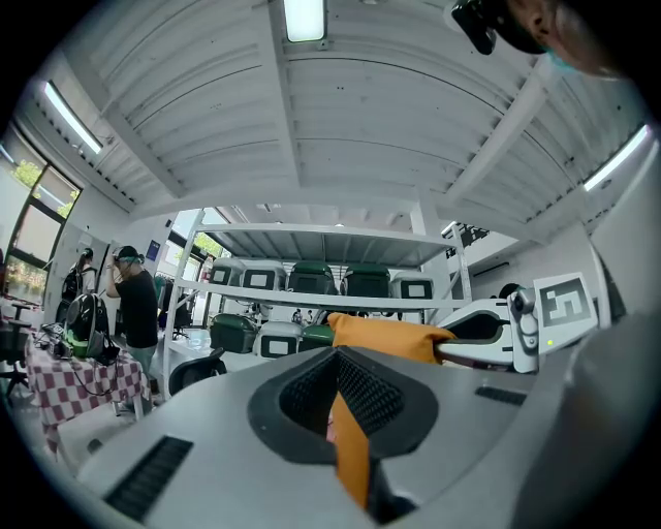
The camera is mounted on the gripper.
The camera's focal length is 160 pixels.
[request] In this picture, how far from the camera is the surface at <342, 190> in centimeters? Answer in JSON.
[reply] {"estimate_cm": 157.6}
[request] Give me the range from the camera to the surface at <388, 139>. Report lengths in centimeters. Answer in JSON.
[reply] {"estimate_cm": 110.4}
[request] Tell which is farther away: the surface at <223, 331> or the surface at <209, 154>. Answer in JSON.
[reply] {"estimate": "surface at <209, 154>"}
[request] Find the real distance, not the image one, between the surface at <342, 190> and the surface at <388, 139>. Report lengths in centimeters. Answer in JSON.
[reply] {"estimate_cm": 67.8}
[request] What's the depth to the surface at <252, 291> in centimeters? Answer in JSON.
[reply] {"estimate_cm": 80.7}
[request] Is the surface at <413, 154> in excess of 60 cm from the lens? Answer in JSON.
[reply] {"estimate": true}
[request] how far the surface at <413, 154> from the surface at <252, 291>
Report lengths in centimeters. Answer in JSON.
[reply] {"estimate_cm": 175.2}
